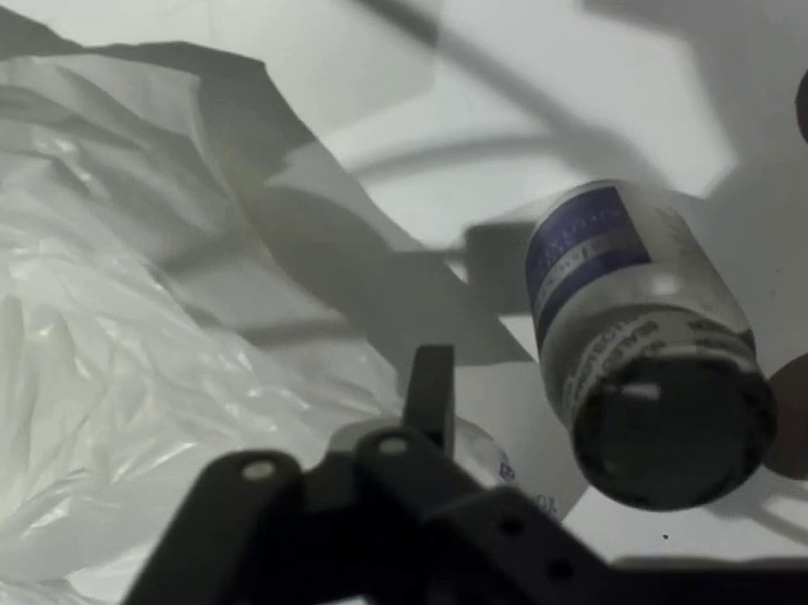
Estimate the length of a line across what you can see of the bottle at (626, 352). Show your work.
Real size ≈ 4.5 cm
Endpoints: (545, 390), (738, 301)
Size in the image = √((738 - 545)² + (390 - 301)²) = 213 px
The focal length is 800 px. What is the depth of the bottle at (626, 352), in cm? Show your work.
Depth = focal length × real size / size in the image = 800 × 4.5 / 213 = 16.9 cm
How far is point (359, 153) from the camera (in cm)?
21.5
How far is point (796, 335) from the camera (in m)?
0.24
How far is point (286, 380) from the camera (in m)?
0.18
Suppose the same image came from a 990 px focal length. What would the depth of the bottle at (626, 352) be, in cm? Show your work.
Depth = focal length × real size / size in the image = 990 × 4.5 / 213 = 20.9 cm
